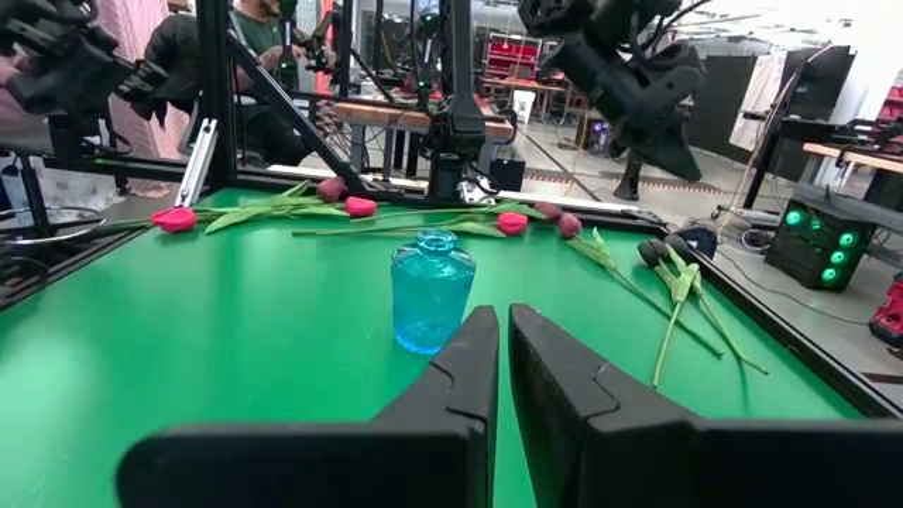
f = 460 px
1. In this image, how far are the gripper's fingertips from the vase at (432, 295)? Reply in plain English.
I estimate 0.253 m.
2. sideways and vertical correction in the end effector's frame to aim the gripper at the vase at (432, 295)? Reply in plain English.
Go 0.025 m left and 0.104 m down.
